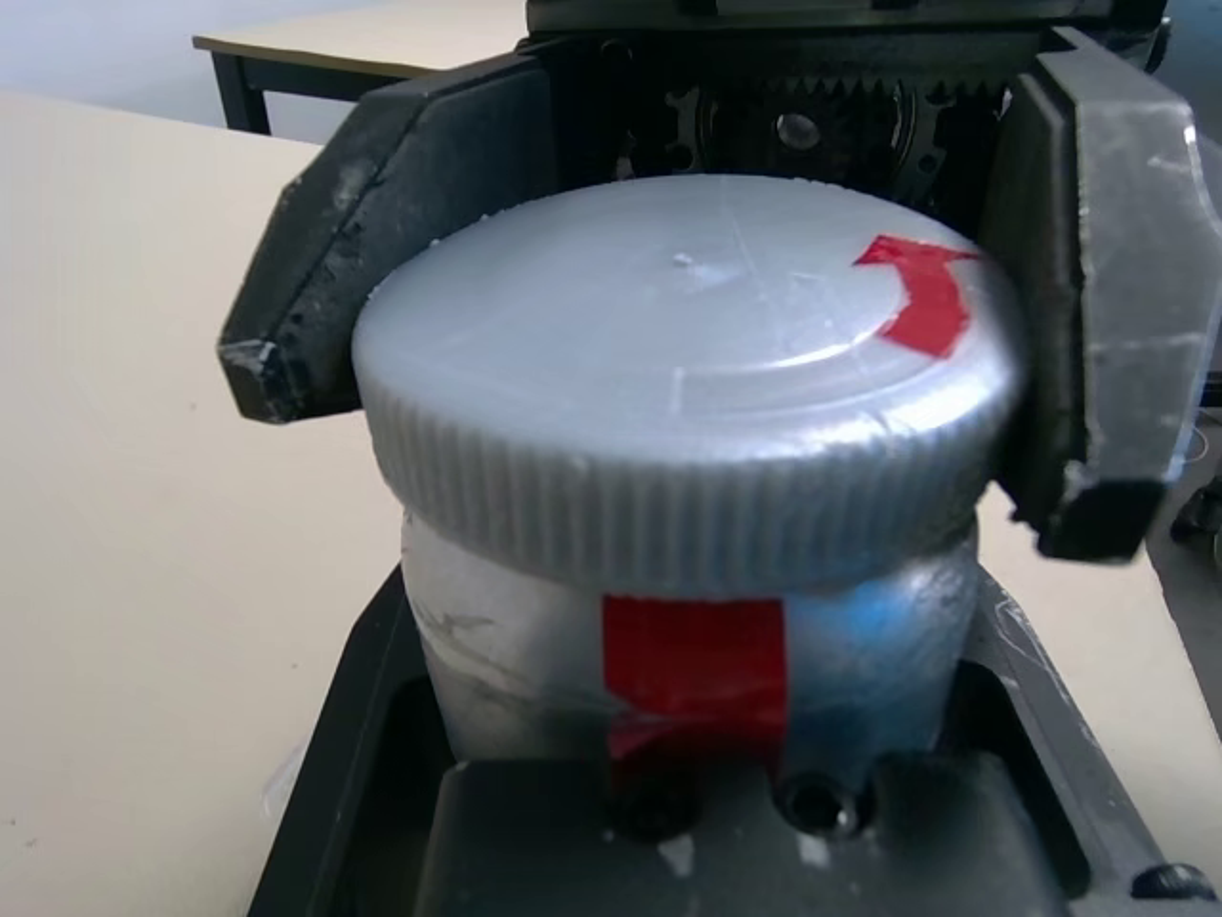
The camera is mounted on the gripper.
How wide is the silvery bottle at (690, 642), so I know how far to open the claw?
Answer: 5.3cm
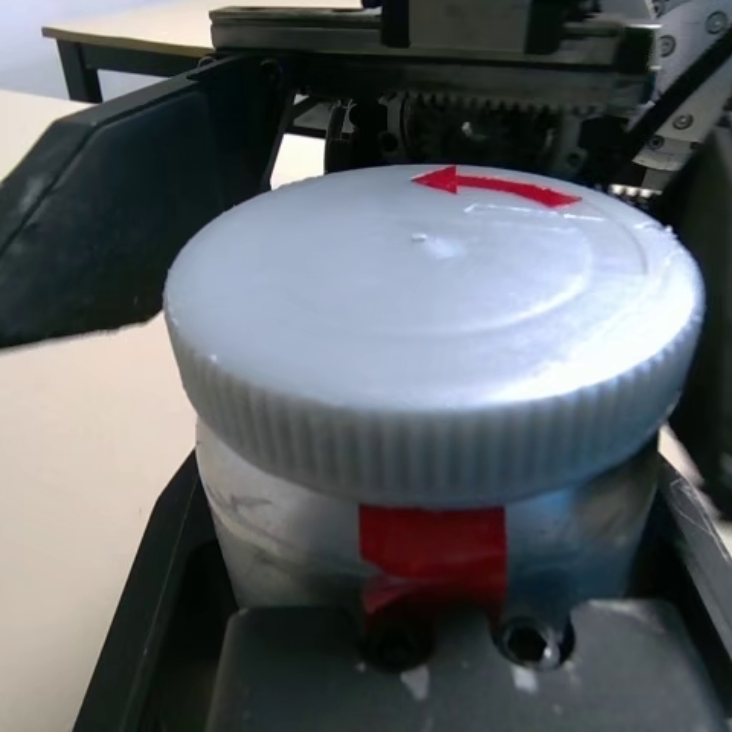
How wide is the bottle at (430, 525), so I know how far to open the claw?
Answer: 5.2cm
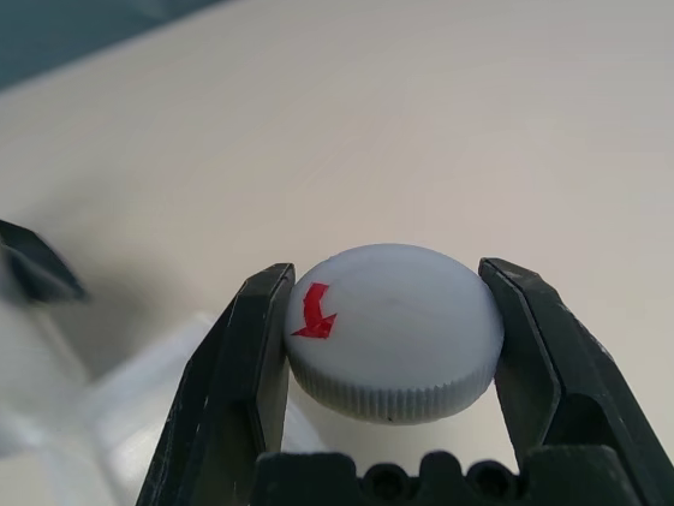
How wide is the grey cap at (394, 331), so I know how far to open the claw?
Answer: 4.8cm
